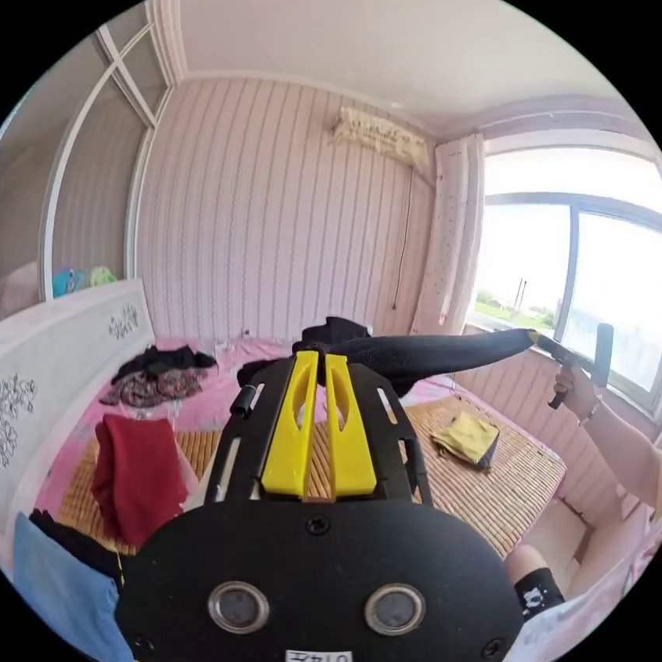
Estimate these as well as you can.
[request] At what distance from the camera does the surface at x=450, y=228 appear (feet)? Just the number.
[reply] 6.2
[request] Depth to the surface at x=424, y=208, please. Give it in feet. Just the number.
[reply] 6.7
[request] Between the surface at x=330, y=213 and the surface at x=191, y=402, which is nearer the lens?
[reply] surface at x=191, y=402
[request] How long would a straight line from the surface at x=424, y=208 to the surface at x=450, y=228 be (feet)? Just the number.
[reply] 1.2
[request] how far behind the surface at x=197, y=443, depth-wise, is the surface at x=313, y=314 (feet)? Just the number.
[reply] 4.6
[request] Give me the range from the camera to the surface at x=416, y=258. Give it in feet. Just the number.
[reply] 7.0
